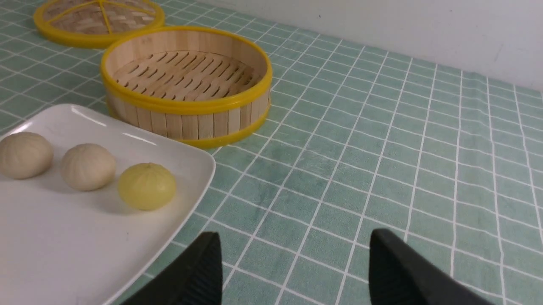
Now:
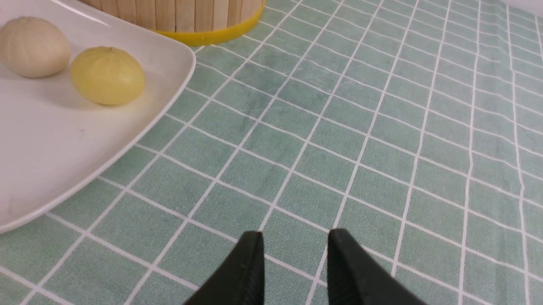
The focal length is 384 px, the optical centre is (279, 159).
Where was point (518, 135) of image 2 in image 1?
[498, 204]
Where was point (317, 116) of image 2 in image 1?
[318, 201]
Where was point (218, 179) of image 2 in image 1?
[236, 267]
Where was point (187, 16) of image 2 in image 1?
[207, 126]
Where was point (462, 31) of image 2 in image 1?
[445, 109]
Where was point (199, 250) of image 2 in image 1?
out of view
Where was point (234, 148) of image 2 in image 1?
[249, 237]
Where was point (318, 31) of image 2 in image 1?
[316, 122]
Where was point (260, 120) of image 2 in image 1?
[270, 209]
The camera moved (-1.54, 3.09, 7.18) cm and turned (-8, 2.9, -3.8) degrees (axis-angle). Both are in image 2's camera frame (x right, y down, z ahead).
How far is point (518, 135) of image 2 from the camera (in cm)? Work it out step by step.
Match in image 1: (498, 204)
Lens distortion: small
Corrected for the turn = (498, 204) rotated by (8, -2.9, 3.8) degrees = (470, 163)
Shift in x = 470 - 518 = -48 px
Pixels from centre = 470 - 279 = 191 px
Depth = (focal length × move right - pixels from centre × move ahead) / shift = (384 × (-1.54) - 191 × 7.18) / (-48) = (-591.36 - 1371.38) / (-48) = -1962.74 / (-48) = 40.9 cm
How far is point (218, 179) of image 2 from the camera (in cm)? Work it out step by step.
Match in image 1: (236, 267)
Lens distortion: small
Corrected for the turn = (236, 267) rotated by (8, -2.9, 3.8) degrees = (212, 208)
Shift in y = 208 - 179 = 29 px
Pixels from centre = 208 - 159 = 49 px
Depth = (focal length × move down - pixels from centre × move ahead) / shift = (384 × 3.09 - 49 × 7.18) / 29 = (1186.56 - 351.82) / 29 = 834.74 / 29 = 28.8 cm
